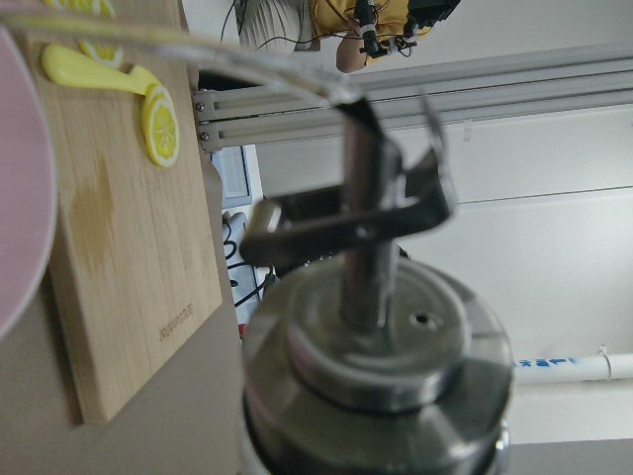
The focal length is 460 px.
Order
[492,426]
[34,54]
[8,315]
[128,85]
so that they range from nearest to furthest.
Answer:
[8,315] → [492,426] → [34,54] → [128,85]

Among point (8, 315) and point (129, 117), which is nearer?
point (8, 315)

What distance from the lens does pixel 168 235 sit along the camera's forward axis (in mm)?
401

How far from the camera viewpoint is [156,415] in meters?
0.387

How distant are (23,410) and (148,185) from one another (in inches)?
7.40

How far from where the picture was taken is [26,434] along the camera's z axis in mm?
246

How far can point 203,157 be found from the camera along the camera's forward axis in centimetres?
53.3

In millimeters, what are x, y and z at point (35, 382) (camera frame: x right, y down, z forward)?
(-158, 82, 256)

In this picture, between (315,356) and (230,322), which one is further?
(230,322)

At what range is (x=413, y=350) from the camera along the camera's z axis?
13.1cm

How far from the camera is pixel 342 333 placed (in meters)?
0.139

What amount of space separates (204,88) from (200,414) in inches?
14.11

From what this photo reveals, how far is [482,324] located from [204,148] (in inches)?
17.78

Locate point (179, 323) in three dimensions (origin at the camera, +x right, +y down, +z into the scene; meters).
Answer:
(-0.123, 0.077, 0.407)

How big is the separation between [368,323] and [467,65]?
0.440m

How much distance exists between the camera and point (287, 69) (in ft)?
0.619

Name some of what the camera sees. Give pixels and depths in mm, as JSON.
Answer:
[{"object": "cap", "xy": [376, 366], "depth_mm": 127}]

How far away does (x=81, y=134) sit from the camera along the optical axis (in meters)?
0.292
